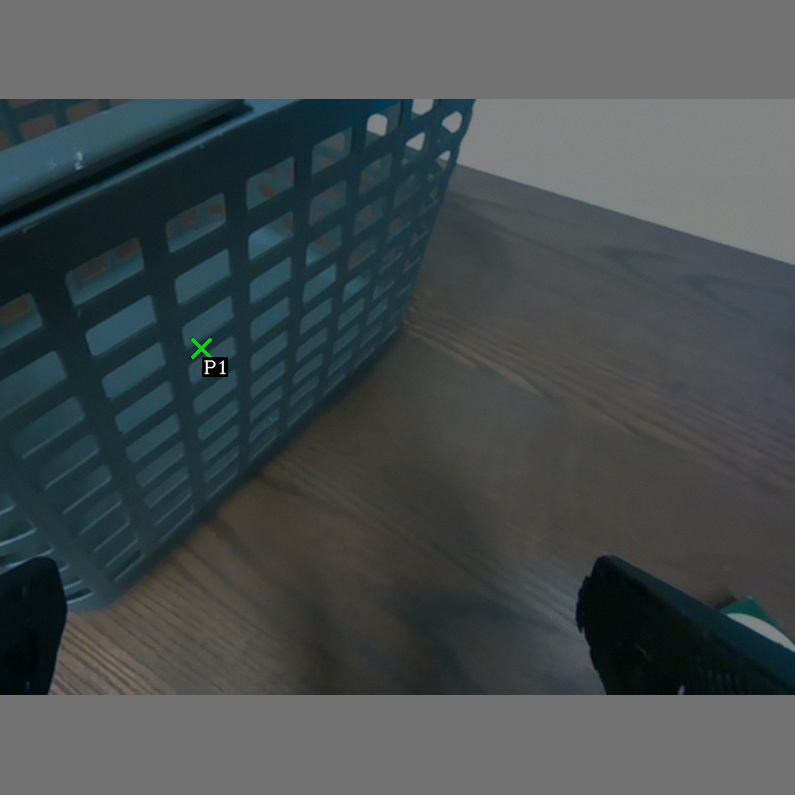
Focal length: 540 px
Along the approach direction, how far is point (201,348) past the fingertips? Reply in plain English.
Along the tool axis, point (201,348) sits beyond the tool tip by 13.8 centimeters.
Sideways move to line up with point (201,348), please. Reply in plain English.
The lateral shift required before the jaws line up with point (201,348) is 4.8 centimeters to the left.
